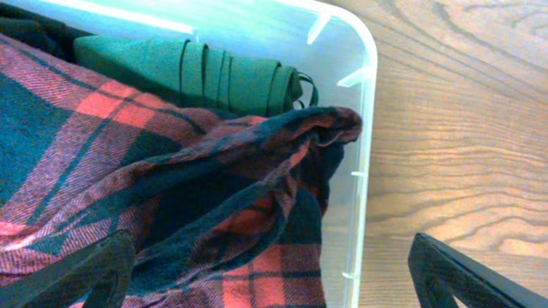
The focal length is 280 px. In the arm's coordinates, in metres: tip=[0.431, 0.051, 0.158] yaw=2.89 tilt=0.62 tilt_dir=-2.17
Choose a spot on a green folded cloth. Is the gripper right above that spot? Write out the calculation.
Green folded cloth: at (214, 77)
Where the gripper would land: (254, 239)
Offset right in the picture ≈ -0.020 m
Offset up in the picture ≈ 0.087 m
Picture right, in the arm's axes = (cos(yaw), sin(yaw)) = (cos(2.89), sin(2.89)) = (-0.969, 0.249)
Picture up, in the arm's axes = (-sin(yaw), cos(yaw)) = (-0.249, -0.969)
Move = offset right * picture right + offset up * picture up = -0.020 * (-0.969, 0.249) + 0.087 * (-0.249, -0.969) = (-0.002, -0.089) m
Goal = tip + move = (0.431, 0.051) + (-0.002, -0.089) = (0.429, -0.038) m
Length of the move = sqrt((-0.002)^2 + (-0.089)^2) = 0.089 m
Lined up (within 0.02 m)? 0.089 >= 0.02, so no
